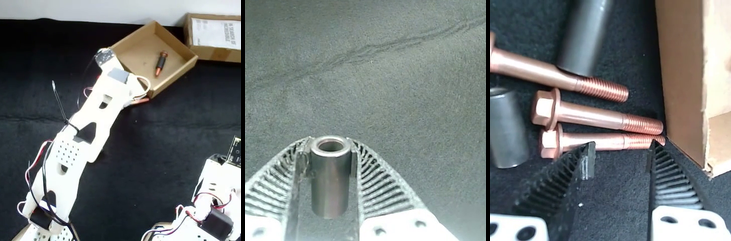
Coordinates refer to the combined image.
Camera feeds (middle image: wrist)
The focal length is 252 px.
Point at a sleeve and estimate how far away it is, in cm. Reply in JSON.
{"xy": [330, 180], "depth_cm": 12.0}
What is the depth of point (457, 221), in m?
0.212
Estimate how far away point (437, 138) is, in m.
0.243
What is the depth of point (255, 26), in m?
0.276
